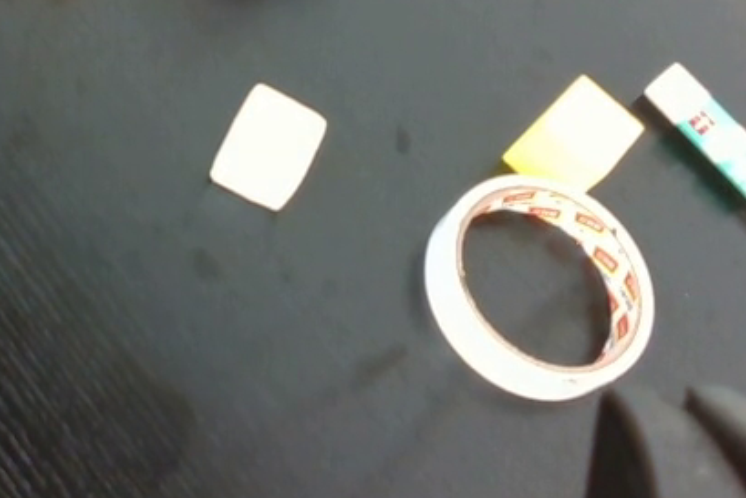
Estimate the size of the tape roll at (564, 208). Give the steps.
Real size ≈ 9.6 cm
Edges: (455, 204), (623, 372)
Size in pixels = √((623 − 455)² + (372 − 204)²) = 238 px
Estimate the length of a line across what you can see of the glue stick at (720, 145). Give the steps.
Real size ≈ 2.2 cm
Edges: (708, 158), (740, 126)
Size in pixels = √((740 − 708)² + (158 − 126)²) = 45 px
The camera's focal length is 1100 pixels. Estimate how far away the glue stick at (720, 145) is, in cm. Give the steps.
Depth = focal length × real size ÷ size in pixels = 1100 × 2.2 ÷ 45 = 53.8 cm
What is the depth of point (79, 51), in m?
0.48
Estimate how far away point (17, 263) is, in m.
0.43
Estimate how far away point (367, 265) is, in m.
0.47
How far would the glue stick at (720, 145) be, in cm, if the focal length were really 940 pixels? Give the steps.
Depth = focal length × real size ÷ size in pixels = 940 × 2.2 ÷ 45 = 46.0 cm
